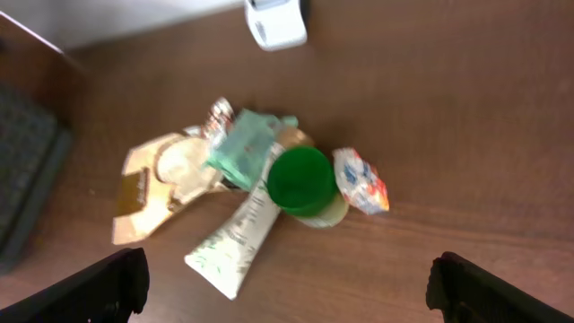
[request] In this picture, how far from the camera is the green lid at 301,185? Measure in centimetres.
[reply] 27 centimetres or so.
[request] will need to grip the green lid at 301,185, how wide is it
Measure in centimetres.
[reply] I'd say 6 centimetres.
